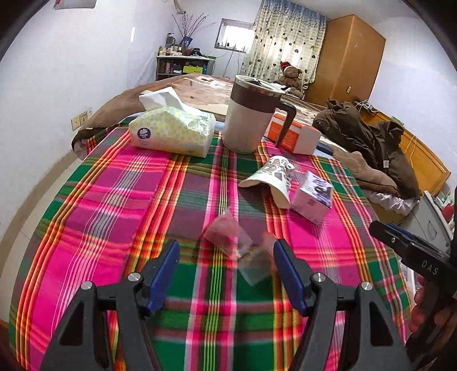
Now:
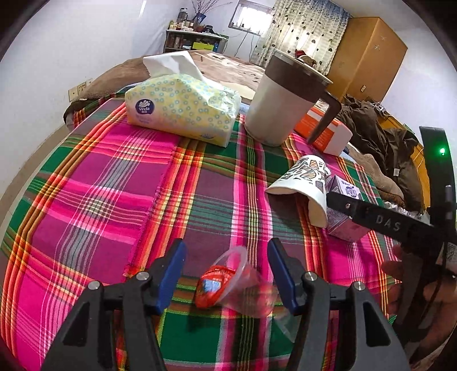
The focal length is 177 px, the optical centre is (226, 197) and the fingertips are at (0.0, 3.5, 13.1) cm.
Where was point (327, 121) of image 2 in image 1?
[288, 125]
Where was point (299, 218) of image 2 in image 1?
[263, 201]
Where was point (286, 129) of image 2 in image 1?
[251, 138]
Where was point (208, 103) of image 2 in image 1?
[187, 127]
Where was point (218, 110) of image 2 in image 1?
[195, 130]
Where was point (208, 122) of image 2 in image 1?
[189, 140]
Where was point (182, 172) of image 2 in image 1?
[173, 176]
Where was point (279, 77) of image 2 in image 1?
[241, 99]
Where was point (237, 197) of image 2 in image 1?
[212, 189]
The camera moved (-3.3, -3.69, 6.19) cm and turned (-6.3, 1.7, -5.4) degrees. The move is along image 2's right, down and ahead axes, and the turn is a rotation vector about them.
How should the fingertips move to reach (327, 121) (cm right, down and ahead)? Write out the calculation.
Match in image 1: (288, 125)
Lens distortion: too large to triangulate
Depth by eye ≈ 20.9 cm
Right of the camera ≈ 14.7 cm
Down from the camera ≈ -11.1 cm
Offset = (right, down, depth) − fingertips = (14.7, -11.1, 20.9) − (0.0, 3.5, 13.1) = (14.7, -14.6, 7.8) cm
Between the fingers? no
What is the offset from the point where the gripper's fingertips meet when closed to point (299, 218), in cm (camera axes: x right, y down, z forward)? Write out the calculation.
Match in image 1: (263, 201)
Lens distortion: too large to triangulate
Depth by eye ≈ 17.0 cm
Right of the camera ≈ 7.6 cm
Down from the camera ≈ 2.2 cm
Offset = (right, down, depth) − fingertips = (7.6, 2.2, 17.0) − (0.0, 3.5, 13.1) = (7.6, -1.3, 3.9) cm
Between the fingers? no
